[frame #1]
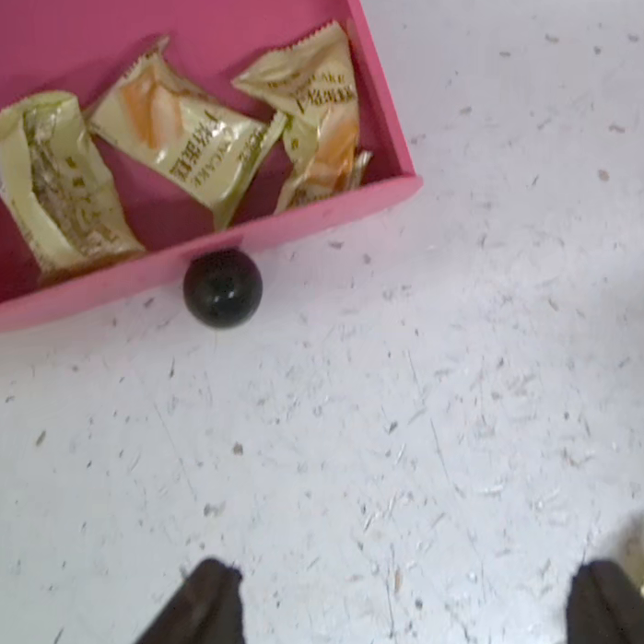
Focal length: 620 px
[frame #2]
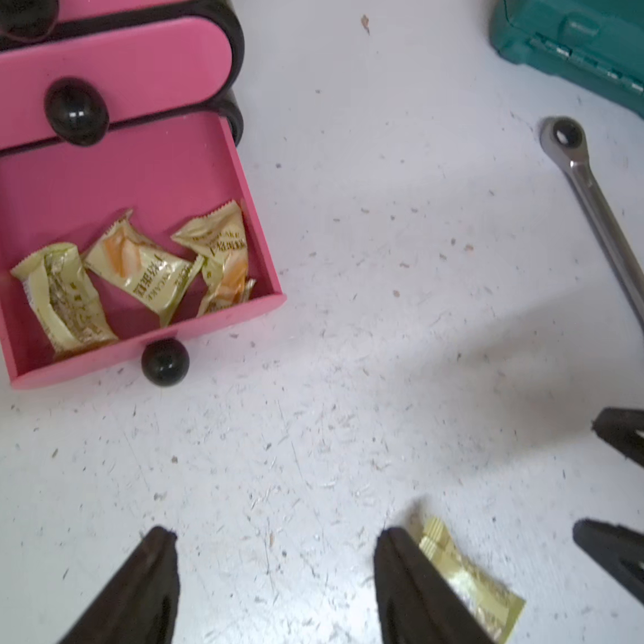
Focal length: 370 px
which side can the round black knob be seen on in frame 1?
Left.
